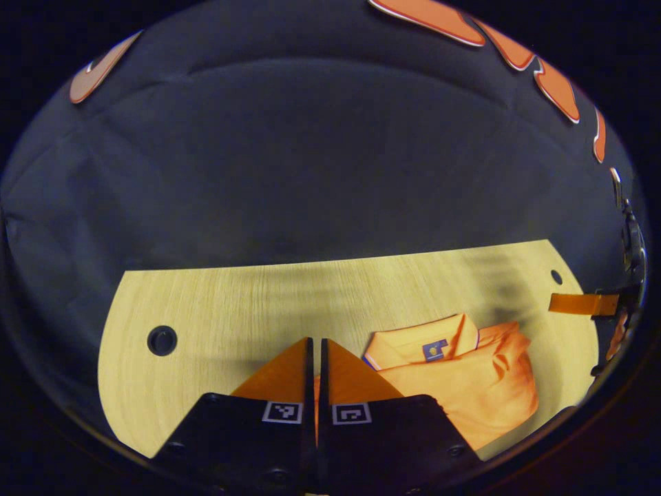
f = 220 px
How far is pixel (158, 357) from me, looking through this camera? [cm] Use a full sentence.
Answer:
Pixel (158, 357) sits 20.8 cm from the camera.
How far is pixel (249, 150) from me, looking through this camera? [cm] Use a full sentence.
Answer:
Pixel (249, 150) sits 18.0 cm from the camera.
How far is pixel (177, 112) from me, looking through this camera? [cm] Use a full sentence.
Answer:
Pixel (177, 112) sits 12.4 cm from the camera.
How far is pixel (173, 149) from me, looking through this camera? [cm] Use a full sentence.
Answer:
Pixel (173, 149) sits 15.6 cm from the camera.
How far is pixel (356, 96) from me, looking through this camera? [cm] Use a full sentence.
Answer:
Pixel (356, 96) sits 14.6 cm from the camera.
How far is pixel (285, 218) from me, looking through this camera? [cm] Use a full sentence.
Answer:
Pixel (285, 218) sits 26.6 cm from the camera.
